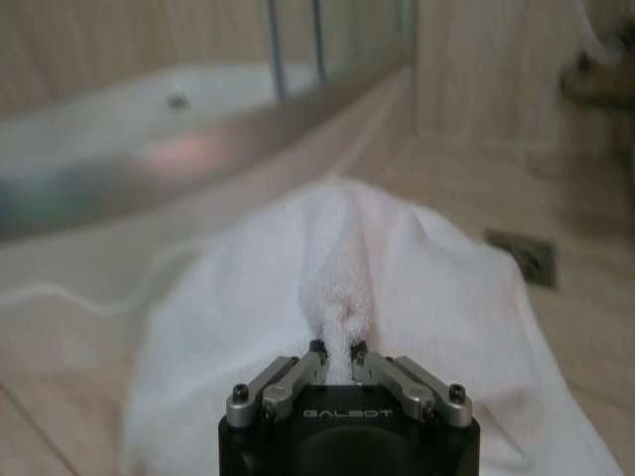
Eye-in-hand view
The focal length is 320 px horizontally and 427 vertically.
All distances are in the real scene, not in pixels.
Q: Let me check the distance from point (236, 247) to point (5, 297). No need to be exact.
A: 0.33 m
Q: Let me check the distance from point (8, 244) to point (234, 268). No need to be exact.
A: 0.29 m
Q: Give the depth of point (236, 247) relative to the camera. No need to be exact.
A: 0.30 m
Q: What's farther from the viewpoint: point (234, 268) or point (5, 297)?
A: point (5, 297)
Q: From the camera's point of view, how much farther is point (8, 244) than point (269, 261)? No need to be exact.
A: 0.09 m
